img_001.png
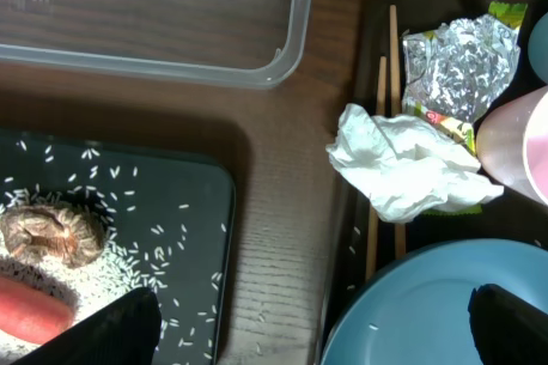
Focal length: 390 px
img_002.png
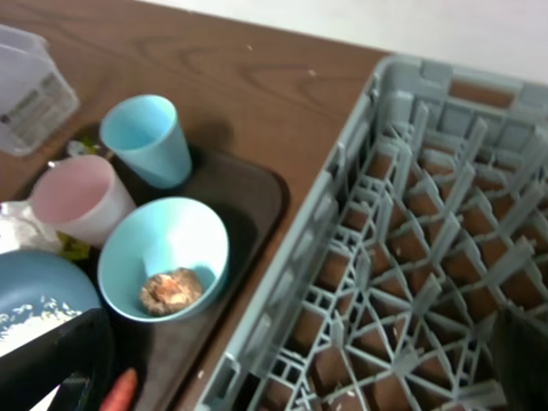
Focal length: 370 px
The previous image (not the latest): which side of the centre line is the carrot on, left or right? left
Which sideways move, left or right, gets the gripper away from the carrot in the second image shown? right
